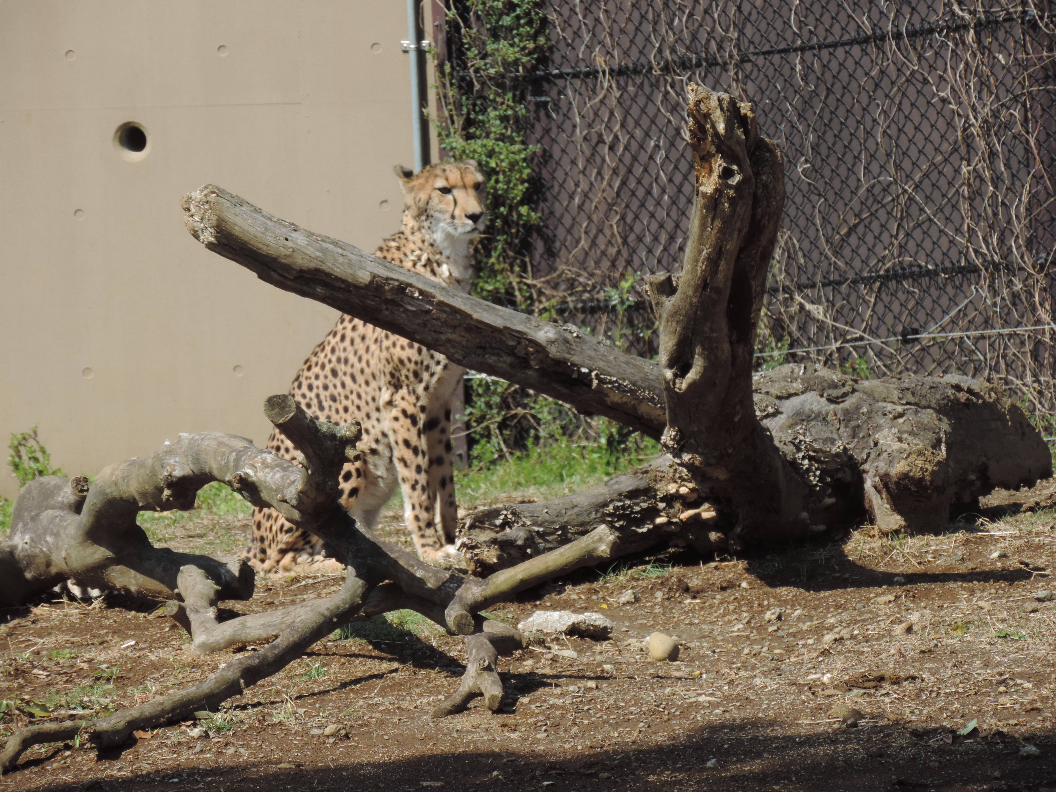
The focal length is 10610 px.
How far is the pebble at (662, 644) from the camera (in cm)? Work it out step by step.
Opposite edges: (648, 647), (679, 647)
Actual span ≈ 7.3 cm
Span in the image = 679 − 648 = 31 px
Depth = focal length × actual span ÷ span in the image = 10610 × 7.3 ÷ 31 = 2498.5 cm
